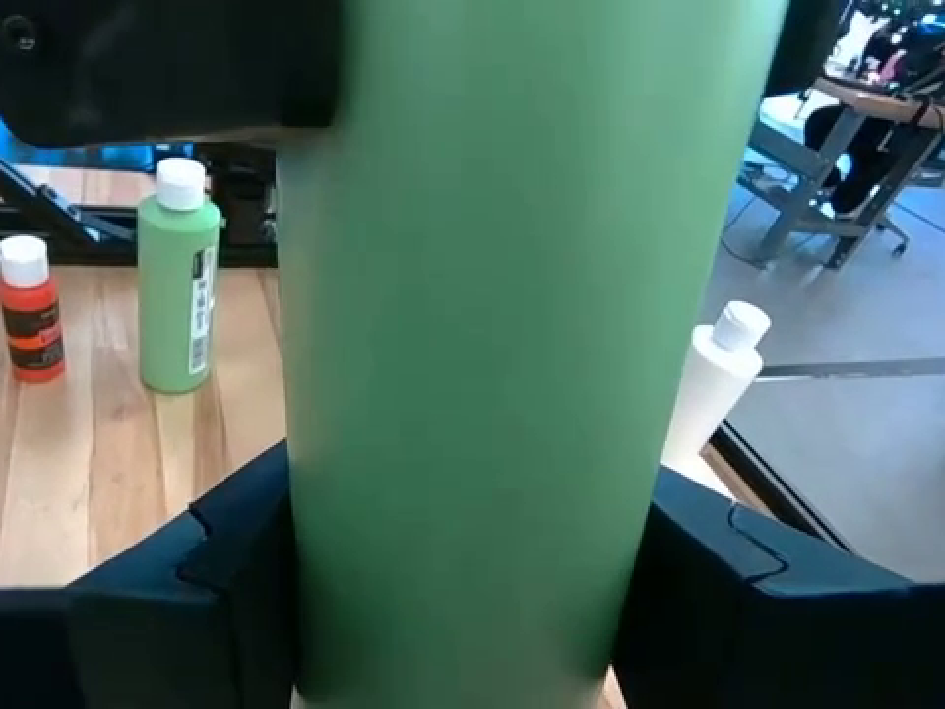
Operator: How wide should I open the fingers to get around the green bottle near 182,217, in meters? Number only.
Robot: 0.047
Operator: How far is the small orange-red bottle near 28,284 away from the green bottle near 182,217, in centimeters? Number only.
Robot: 10.6
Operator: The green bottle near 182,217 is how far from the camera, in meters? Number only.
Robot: 0.386
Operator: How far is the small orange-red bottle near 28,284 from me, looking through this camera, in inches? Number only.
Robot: 15.5
